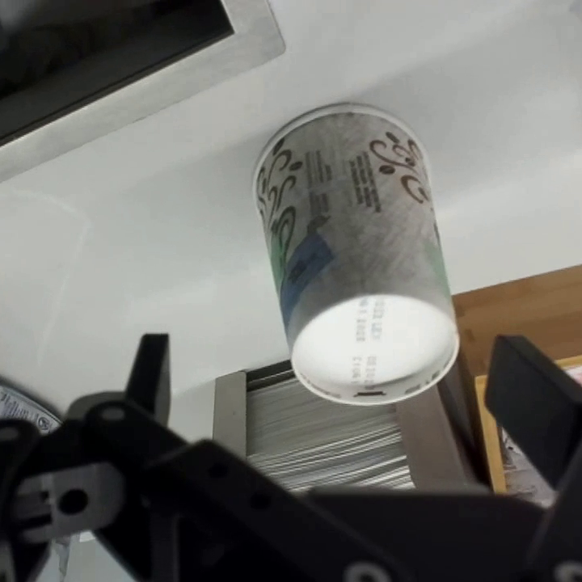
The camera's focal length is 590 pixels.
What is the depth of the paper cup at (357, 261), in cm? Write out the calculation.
True span ≈ 13.6 cm
Edges: (326, 106), (386, 404)
Apparent span = √((386 - 326)² + (404 - 106)²) = 304 px
Distance from the camera = focal length · true span / apparent span = 590 · 13.6 / 304 = 26.4 cm
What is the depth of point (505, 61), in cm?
25.5
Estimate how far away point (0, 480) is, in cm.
9.5
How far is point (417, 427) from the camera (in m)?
0.31
